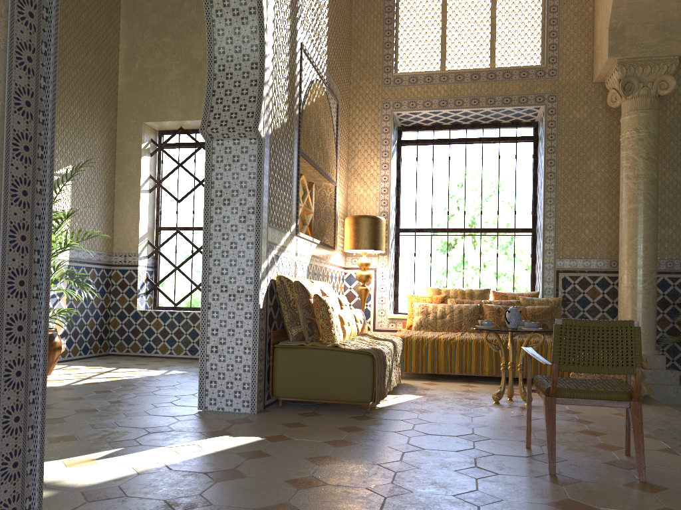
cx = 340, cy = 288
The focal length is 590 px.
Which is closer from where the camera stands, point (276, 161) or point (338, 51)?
point (276, 161)

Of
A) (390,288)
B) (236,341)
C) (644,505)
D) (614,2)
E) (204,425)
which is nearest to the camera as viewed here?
(644,505)

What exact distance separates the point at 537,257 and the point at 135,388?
7677mm

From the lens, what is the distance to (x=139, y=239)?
40.9ft

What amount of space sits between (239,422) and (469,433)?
2.35 m

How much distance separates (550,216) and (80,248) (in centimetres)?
897

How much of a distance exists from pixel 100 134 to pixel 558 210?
916 centimetres

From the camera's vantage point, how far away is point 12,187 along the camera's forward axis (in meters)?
3.00

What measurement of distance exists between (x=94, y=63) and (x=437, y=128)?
7.06 meters

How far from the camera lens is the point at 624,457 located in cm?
508

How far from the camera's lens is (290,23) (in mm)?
7630

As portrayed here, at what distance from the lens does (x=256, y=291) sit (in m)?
6.59

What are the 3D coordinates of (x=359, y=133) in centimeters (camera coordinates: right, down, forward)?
(37, -303, 1153)

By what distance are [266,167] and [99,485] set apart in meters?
4.00

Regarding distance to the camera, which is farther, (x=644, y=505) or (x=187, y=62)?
(x=187, y=62)

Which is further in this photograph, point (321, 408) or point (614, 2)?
point (614, 2)

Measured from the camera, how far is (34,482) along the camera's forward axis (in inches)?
125

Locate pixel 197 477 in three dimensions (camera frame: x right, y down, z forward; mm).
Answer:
(-1035, 1369, 4253)

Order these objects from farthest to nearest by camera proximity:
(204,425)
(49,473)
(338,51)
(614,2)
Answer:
(338,51)
(614,2)
(204,425)
(49,473)

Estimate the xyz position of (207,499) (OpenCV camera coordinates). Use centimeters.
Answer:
(-86, 137, 381)

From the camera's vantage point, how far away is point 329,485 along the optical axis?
13.6 feet

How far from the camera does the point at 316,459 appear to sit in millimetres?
4808

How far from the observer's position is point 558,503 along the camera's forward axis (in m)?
3.88
